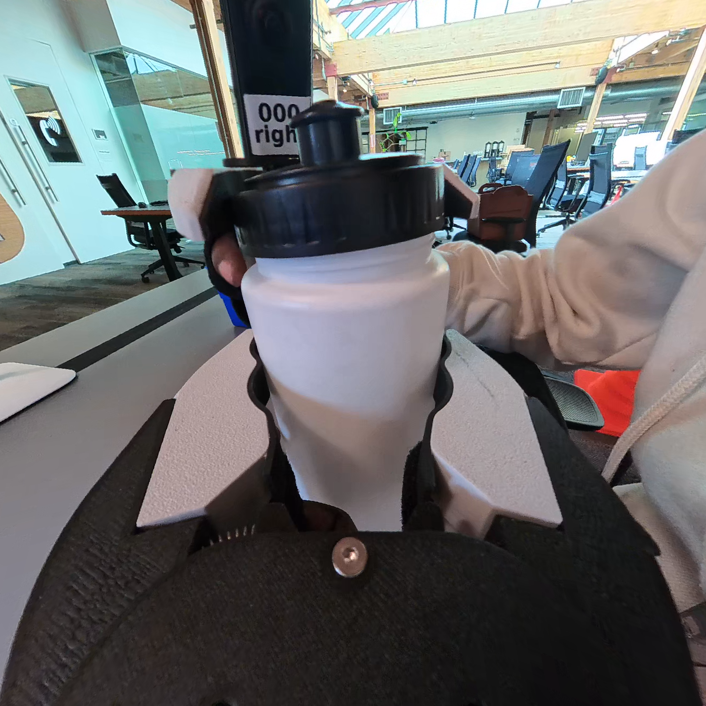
Between the point at (637,10) and the point at (45,537), which is at greater depth?
[A] the point at (45,537)
[B] the point at (637,10)
Answer: [B] the point at (637,10)
What distance is the point at (152,211) from the camera at?
[A] 383cm
[B] 206cm
[C] 713cm
Answer: [B] 206cm
camera-to-point at (127,74) minus camera-to-point at (549,423)?
[A] 235cm
[B] 398cm
[C] 82cm
[D] 139cm
Answer: [B] 398cm
Where along the depth axis is the point at (569,32), counting from the camera?
[A] 882cm
[B] 3054cm
[C] 1641cm
[D] 474cm
Answer: [D] 474cm
What's the distance to the point at (523,209) from the camera position?
[A] 343cm
[B] 1224cm
[C] 181cm
[D] 648cm
Answer: [C] 181cm
What's the length of the vector from the point at (127,74) to the point at (152,211)?
[A] 387cm
[B] 786cm
Answer: [A] 387cm
